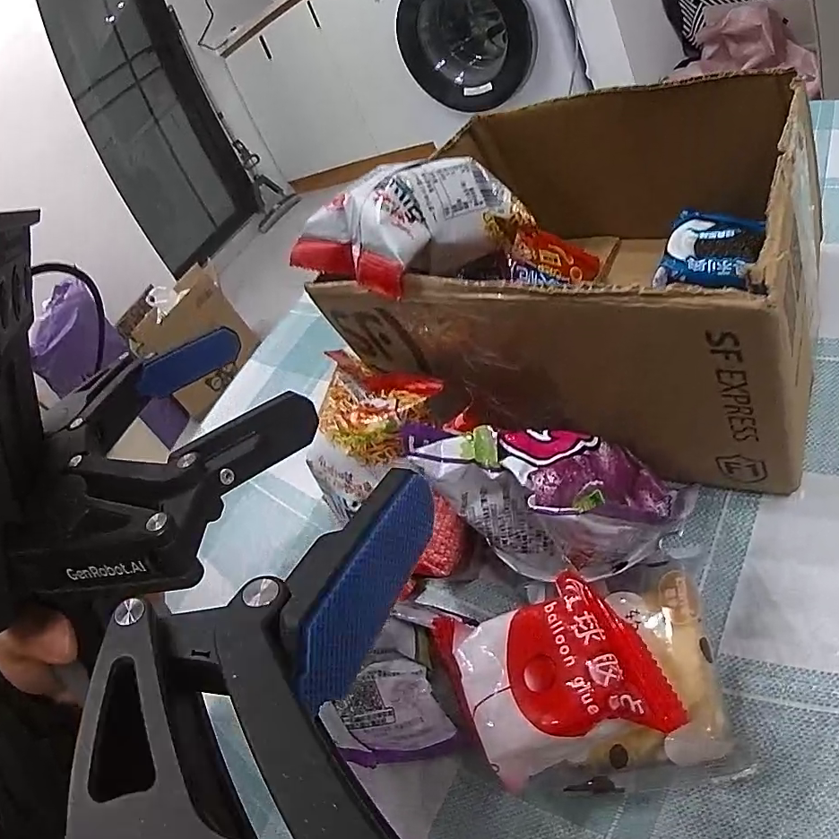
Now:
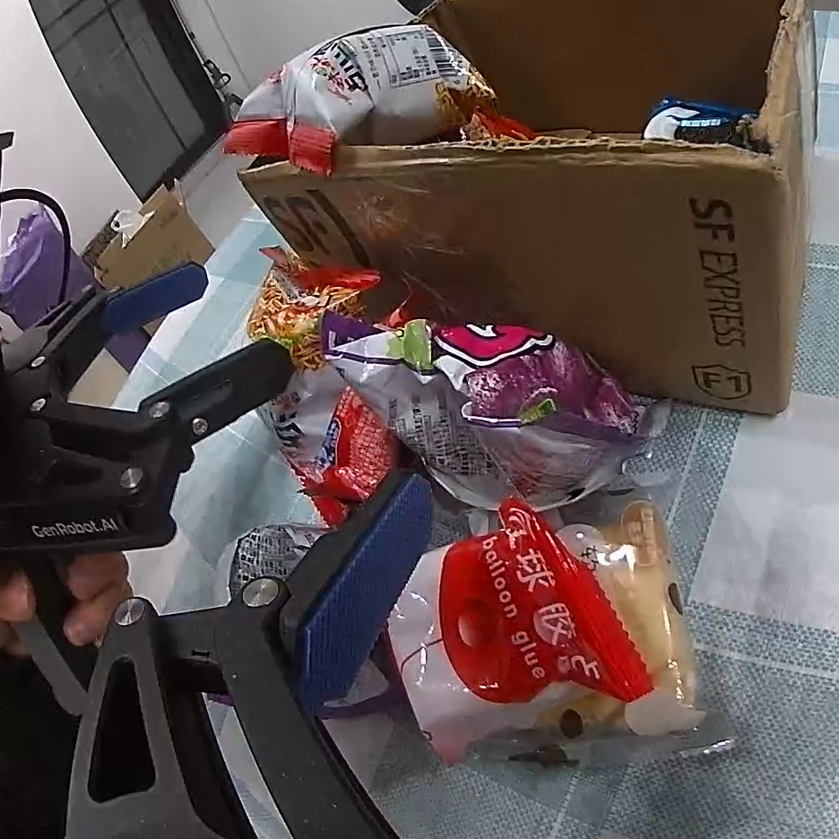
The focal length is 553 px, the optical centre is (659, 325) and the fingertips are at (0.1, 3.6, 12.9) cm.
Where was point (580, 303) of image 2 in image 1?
[618, 409]
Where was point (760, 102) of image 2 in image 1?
[761, 239]
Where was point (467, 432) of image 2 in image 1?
[528, 517]
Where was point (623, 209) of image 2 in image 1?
[653, 339]
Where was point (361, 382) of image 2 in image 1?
[439, 478]
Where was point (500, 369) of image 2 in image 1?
[557, 467]
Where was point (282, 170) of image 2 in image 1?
[350, 289]
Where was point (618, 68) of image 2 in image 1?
[640, 182]
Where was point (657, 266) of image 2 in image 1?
[682, 381]
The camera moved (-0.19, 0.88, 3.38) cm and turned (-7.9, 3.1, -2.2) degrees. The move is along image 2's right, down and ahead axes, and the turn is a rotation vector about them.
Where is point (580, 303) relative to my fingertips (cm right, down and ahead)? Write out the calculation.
Same point in image 1: (618, 409)
Lens distortion: small
With the camera's turn undone = (618, 409) rotated by (7.9, -3.1, 2.2) degrees = (587, 330)
Parallax in y = 330 - 303 = 27 px
Pixels from centre = 330 - 325 = 5 px
Depth = (focal length * move down - pixels from centre * move ahead) / parallax = (553 * 0.88 - 5 * 3.38) / 27 = (486.64 - 16.9) / 27 = 469.74 / 27 = 17.4 cm
Right of the camera = (x - centre x) * depth / focal length = (580 - 659) * 17.4 / 553 = -2.5 cm
Down from the camera = (y - centre y) * depth / focal length = (303 - 325) * 17.4 / 553 = -0.7 cm
Offset = (right, down, depth) - fingertips = (-2.5, -0.7, 17.4) - (0.1, 3.6, 12.9) = (-2.6, -4.3, 4.5) cm
Between the fingers? no
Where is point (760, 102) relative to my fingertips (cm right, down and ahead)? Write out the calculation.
Same point in image 1: (761, 239)
Lens distortion: too large to triangulate
Depth by eye: about 27.0 cm
Right of the camera: about 5.3 cm
Down from the camera: about -11.7 cm
Offset = (right, down, depth) - fingertips = (5.3, -11.7, 27.0) - (0.1, 3.6, 12.9) = (5.2, -15.3, 14.1) cm
Between the fingers? no
